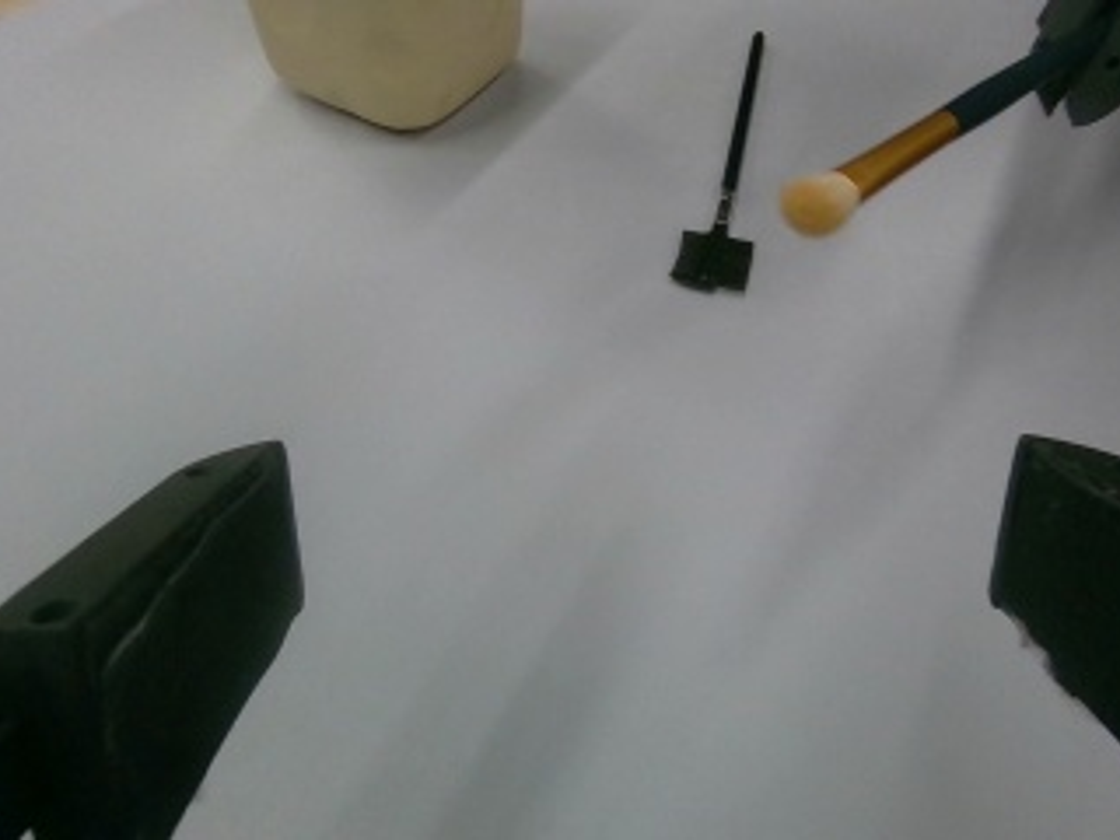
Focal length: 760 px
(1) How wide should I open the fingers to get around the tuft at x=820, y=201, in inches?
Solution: About 0.5 inches
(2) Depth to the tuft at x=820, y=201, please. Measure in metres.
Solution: About 0.130 metres
